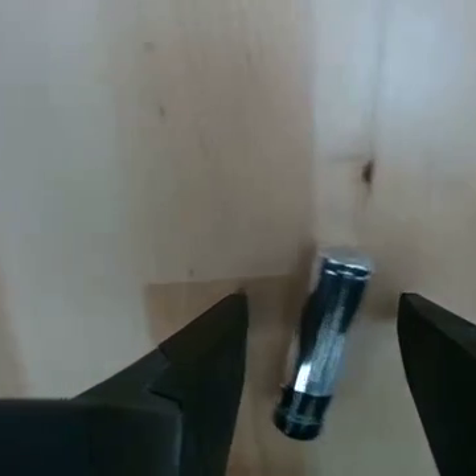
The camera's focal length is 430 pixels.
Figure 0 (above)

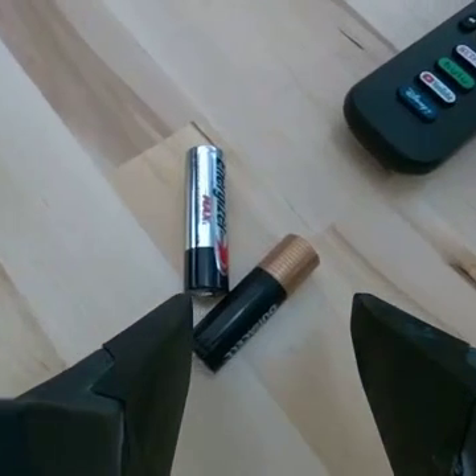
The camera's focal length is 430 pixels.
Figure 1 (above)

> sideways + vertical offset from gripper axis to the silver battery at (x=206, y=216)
Left: 1.8 cm, up: 1.5 cm.
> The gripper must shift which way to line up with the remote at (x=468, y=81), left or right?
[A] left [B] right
B
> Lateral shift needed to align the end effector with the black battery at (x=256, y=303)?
Left: 0.3 cm.
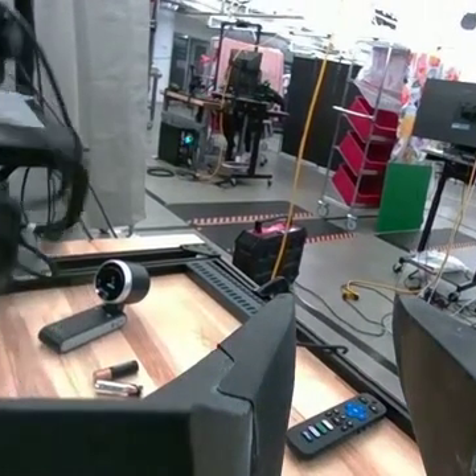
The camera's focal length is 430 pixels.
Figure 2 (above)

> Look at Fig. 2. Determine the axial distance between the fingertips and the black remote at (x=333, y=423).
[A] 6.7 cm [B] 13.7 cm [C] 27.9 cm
C
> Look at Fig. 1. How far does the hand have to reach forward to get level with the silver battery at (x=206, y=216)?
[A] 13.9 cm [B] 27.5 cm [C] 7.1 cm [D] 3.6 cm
D
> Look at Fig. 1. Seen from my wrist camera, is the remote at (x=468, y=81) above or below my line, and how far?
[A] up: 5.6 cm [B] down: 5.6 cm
A
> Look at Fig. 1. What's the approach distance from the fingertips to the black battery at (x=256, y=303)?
1.9 cm.
